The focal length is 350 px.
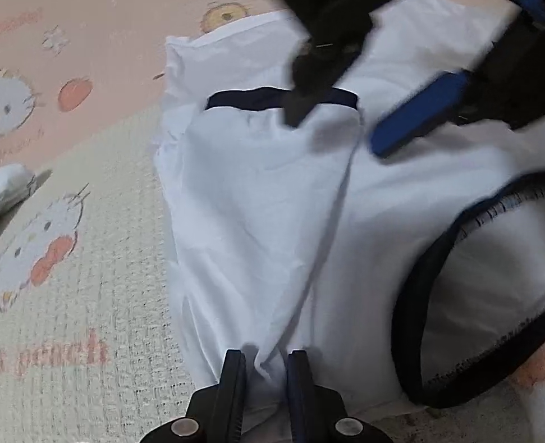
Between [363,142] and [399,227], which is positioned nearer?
[399,227]

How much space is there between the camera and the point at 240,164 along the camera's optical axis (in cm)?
16.8

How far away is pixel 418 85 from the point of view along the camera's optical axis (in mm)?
212

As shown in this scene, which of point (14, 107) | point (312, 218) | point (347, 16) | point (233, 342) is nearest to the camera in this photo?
point (347, 16)

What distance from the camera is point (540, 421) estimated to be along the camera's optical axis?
0.085 m

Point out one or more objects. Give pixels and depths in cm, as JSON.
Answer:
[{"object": "patterned bed cover", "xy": [45, 380], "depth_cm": 14.6}]

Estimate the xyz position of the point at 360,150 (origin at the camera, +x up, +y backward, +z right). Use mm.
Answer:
(36, -169, 44)

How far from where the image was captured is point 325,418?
76 millimetres

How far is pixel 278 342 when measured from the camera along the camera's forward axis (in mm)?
115

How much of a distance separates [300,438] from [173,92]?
0.319m

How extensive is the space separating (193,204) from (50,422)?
137 millimetres

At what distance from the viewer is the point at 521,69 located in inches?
3.44

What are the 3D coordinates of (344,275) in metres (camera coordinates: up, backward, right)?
(-0.021, -0.130, 0.028)

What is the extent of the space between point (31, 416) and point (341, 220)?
19.3cm

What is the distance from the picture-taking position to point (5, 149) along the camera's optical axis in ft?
1.472

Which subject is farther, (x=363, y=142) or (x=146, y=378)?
(x=363, y=142)

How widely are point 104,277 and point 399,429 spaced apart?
172 millimetres

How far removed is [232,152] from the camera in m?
0.171
